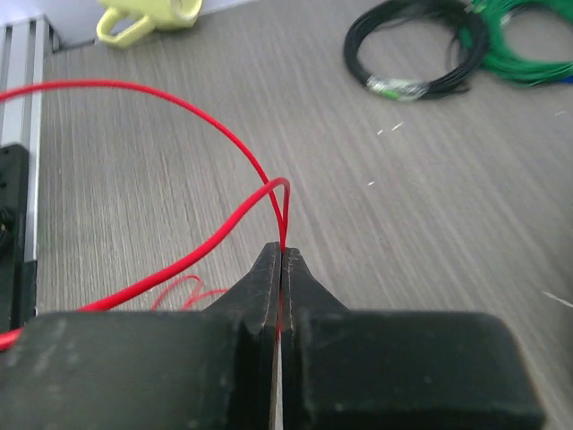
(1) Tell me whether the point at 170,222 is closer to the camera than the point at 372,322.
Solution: no
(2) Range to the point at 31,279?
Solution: 28.1 centimeters
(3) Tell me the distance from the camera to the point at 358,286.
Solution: 25.7 centimeters
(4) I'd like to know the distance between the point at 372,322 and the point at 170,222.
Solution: 28.1 centimeters
